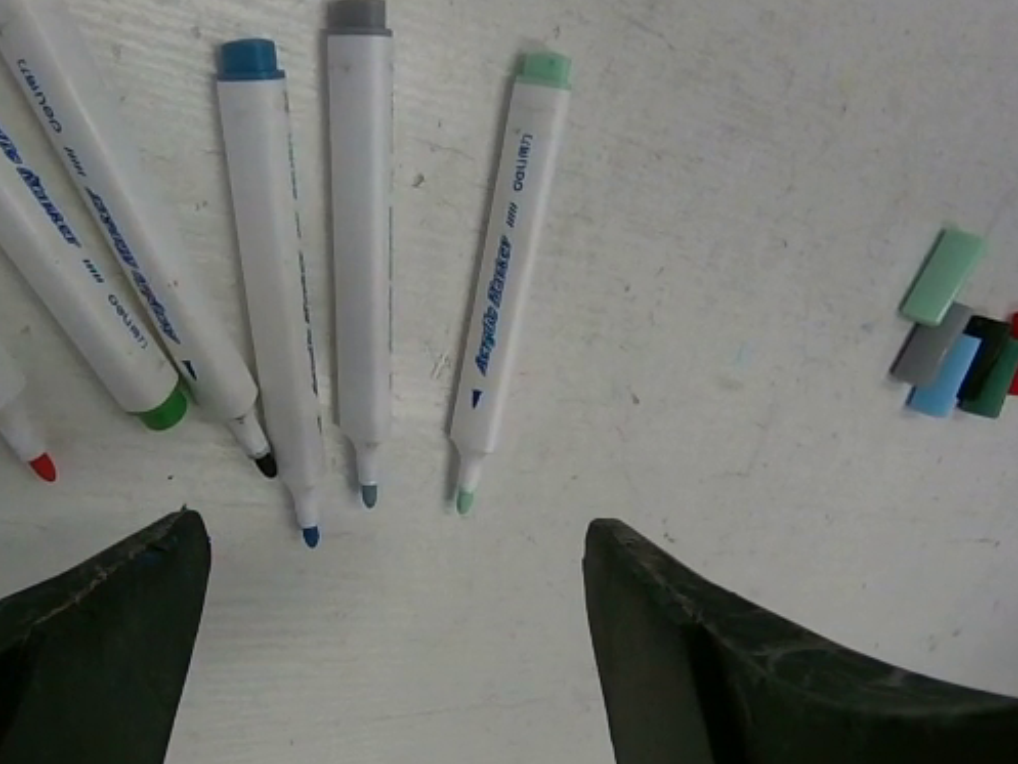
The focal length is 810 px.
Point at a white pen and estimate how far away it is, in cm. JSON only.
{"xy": [361, 68], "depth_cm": 15.5}
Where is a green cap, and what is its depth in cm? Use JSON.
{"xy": [160, 416], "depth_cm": 16.6}
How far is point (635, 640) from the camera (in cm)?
11.4
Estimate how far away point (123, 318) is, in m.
0.156
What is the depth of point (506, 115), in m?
0.183
